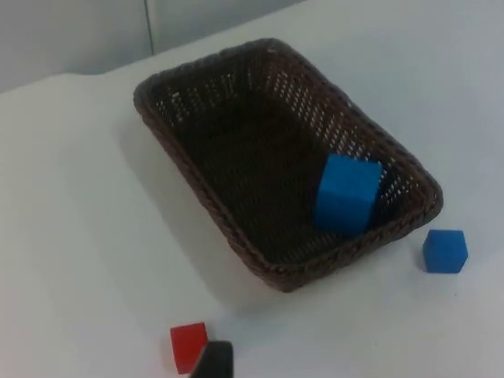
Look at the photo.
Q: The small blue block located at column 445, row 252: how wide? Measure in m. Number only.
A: 0.04
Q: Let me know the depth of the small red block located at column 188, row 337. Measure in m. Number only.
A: 0.44
